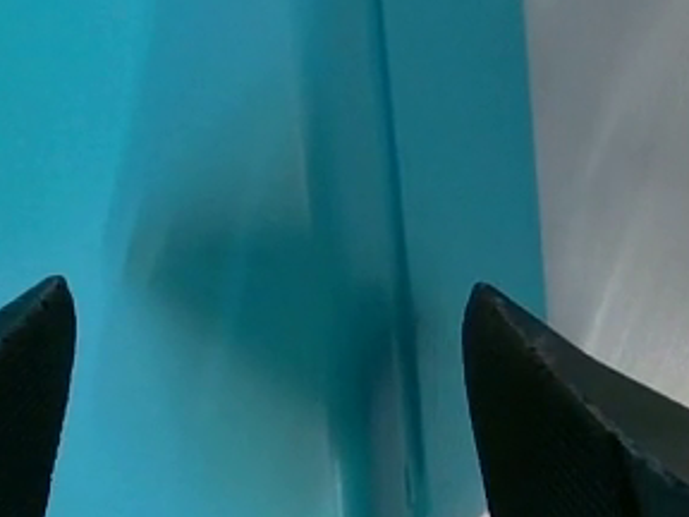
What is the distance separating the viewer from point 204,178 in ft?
0.460

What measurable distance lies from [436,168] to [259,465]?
0.053 meters

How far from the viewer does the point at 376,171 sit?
5.17 inches

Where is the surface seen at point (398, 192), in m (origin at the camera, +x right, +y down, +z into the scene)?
(0.007, -0.010, 0.134)

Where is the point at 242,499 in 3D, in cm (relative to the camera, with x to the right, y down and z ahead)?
(-1.6, 3.8, 14.9)

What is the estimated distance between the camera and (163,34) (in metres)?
0.139

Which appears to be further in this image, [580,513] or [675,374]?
[675,374]

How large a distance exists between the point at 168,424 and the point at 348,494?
0.118ft

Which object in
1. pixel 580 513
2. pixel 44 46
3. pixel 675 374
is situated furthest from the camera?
pixel 675 374

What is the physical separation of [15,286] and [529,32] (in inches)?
4.35

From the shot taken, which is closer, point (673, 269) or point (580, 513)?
point (580, 513)

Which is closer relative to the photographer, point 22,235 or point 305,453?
point 305,453

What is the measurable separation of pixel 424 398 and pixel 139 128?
0.199 feet

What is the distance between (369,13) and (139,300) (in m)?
0.061

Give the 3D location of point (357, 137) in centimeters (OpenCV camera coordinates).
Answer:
(0.2, -1.7, 12.9)

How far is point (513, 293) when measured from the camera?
0.175 m

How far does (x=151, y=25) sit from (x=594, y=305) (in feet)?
0.333

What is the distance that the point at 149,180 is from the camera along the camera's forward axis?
148mm

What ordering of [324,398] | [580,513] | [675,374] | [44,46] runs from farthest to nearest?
[675,374]
[44,46]
[324,398]
[580,513]

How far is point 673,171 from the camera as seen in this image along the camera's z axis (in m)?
0.173

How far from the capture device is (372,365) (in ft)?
0.439

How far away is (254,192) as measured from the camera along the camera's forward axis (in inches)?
5.30

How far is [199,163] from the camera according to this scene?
0.140 meters
